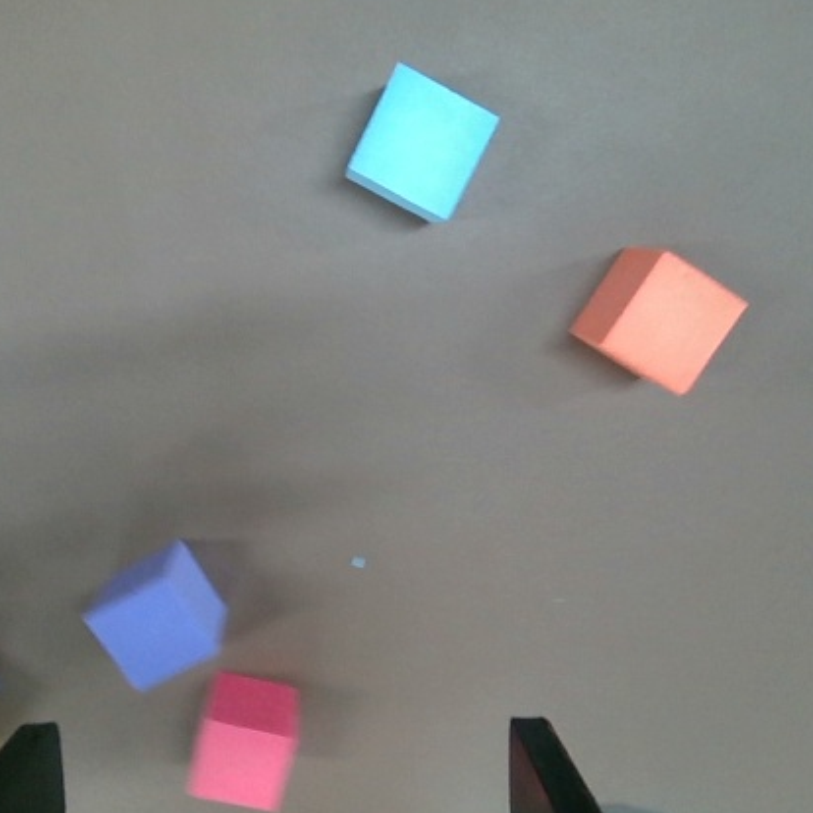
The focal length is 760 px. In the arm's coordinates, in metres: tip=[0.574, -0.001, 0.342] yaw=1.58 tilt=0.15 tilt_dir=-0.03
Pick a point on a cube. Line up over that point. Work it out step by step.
Cube: pixel (425, 138)
Going straight down, the gripper lands at: (317, 407)
Gap right in the picture ≈ 0.060 m
Gap up in the picture ≈ 0.156 m
Picture right, in the arm's axes = (cos(yaw), sin(yaw)) = (cos(1.58), sin(1.58)) = (-0.009, 1.000)
Picture up, in the arm's axes = (-sin(yaw), cos(yaw)) = (-1.000, -0.009)
Move = gap right * picture right + gap up * picture up = 0.060 * (-0.009, 1.000) + 0.156 * (-1.000, -0.009) = (-0.157, 0.059) m
Target = tip + move = (0.574, -0.001) + (-0.157, 0.059) = (0.417, 0.058) m
Distance to move = sqrt((-0.157)^2 + 0.059^2) = 0.168 m
Lined up before moving (within 0.02 m)? 0.168 >= 0.02, so no
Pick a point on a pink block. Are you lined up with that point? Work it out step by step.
Pink block: pixel (246, 739)
Going straight down, the gripper lands at: (317, 407)
Gap right in the picture ≈ -0.049 m
Gap up in the picture ≈ -0.211 m
Picture right, in the arm's axes = (cos(yaw), sin(yaw)) = (cos(1.58), sin(1.58)) = (-0.009, 1.000)
Picture up, in the arm's axes = (-sin(yaw), cos(yaw)) = (-1.000, -0.009)
Move = gap right * picture right + gap up * picture up = -0.049 * (-0.009, 1.000) + (-0.211) * (-1.000, -0.009) = (0.211, -0.047) m
Target = tip + move = (0.574, -0.001) + (0.211, -0.047) = (0.785, -0.048) m
Distance to move = sqrt(0.211^2 + (-0.047)^2) = 0.216 m
Lined up (within 0.02 m)? 0.216 >= 0.02, so no
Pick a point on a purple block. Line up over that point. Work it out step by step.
Purple block: pixel (160, 619)
Going straight down, the gripper lands at: (317, 407)
Gap right in the picture ≈ -0.098 m
Gap up in the picture ≈ -0.120 m
Picture right, in the arm's axes = (cos(yaw), sin(yaw)) = (cos(1.58), sin(1.58)) = (-0.009, 1.000)
Picture up, in the arm's axes = (-sin(yaw), cos(yaw)) = (-1.000, -0.009)
Move = gap right * picture right + gap up * picture up = -0.098 * (-0.009, 1.000) + (-0.120) * (-1.000, -0.009) = (0.121, -0.097) m
Target = tip + move = (0.574, -0.001) + (0.121, -0.097) = (0.695, -0.098) m
Distance to move = sqrt(0.121^2 + (-0.097)^2) = 0.155 m
Lined up before moving (within 0.02 m)? 0.155 >= 0.02, so no
